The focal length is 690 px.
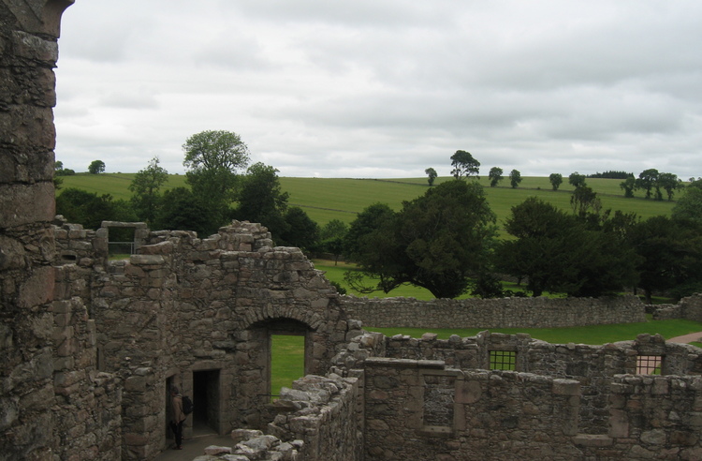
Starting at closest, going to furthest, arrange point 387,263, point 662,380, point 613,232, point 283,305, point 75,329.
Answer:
1. point 75,329
2. point 662,380
3. point 283,305
4. point 387,263
5. point 613,232

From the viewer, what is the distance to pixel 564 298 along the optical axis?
4159 centimetres

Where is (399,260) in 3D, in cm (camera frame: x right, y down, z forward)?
(304, 186, 4325)

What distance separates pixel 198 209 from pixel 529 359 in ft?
143

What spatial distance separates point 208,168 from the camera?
77.8m

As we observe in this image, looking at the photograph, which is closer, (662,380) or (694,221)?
(662,380)

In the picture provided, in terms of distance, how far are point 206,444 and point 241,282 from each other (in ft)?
11.8

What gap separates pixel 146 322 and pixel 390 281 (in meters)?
32.5

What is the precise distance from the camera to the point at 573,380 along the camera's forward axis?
13141mm

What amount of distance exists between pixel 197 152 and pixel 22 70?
75.9 meters

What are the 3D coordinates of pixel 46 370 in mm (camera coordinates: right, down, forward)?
(-2327, 1069, 5246)

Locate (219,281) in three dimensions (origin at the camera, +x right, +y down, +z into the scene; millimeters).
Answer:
(-2990, 1160, 15617)

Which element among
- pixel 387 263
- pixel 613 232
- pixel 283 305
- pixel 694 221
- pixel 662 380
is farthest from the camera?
pixel 694 221

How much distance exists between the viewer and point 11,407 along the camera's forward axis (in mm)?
4902

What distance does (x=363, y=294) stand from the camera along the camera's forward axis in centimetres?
4869

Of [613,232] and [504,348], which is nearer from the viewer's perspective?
[504,348]

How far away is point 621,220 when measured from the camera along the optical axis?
5900cm

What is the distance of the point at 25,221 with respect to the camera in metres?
5.03

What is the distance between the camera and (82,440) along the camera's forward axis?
10.3 meters

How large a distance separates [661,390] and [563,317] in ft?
94.0

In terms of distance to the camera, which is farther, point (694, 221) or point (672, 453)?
point (694, 221)

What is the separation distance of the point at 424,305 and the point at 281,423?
29.4 metres

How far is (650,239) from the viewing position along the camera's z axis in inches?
2167
